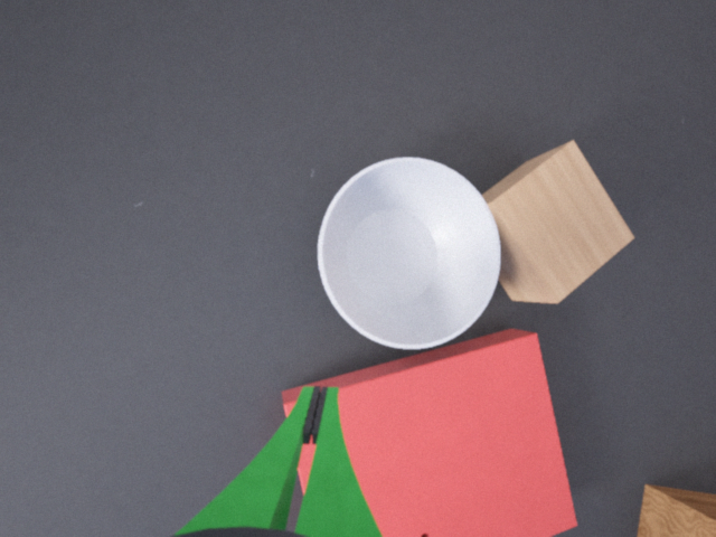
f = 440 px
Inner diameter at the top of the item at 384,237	79 millimeters
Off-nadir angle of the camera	13°
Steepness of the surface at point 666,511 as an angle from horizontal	90°
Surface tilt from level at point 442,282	47°
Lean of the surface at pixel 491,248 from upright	10°
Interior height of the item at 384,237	30 millimeters
